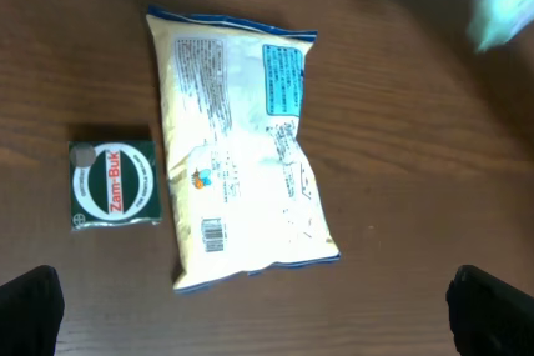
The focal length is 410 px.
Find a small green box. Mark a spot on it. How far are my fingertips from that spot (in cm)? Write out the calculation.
Where the fingertips would meet: pixel (247, 290), depth ≈ 9.5 cm
Small green box: pixel (114, 165), depth ≈ 29.5 cm
Forward = object depth − fingertip depth = 29.5 − 9.5 = 20.0 cm
Right of the fingertips ≈ -9.9 cm
Down from the fingertips ≈ -2.0 cm
Distance = √(forward² + right² + down²) = √(20.0² + (-9.9)² + (-2.0)²) = 22.4 cm
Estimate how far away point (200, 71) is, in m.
0.30
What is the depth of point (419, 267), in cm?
40.2
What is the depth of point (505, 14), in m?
0.23
